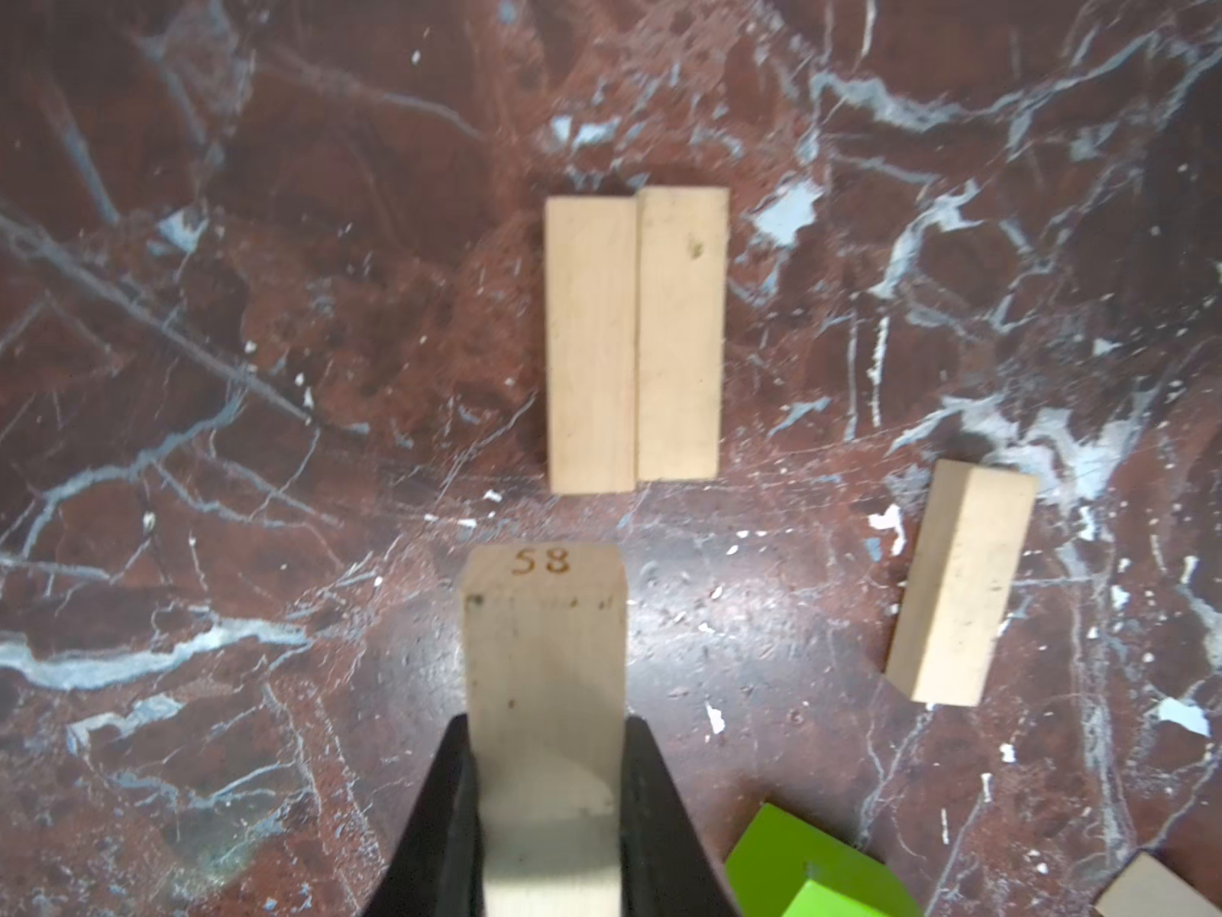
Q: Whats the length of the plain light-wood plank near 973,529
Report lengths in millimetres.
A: 75 millimetres
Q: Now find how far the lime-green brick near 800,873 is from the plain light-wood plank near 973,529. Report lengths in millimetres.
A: 117 millimetres
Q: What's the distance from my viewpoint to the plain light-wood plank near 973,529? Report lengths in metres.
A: 0.164 metres
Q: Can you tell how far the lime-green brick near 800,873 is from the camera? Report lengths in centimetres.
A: 16.6 centimetres
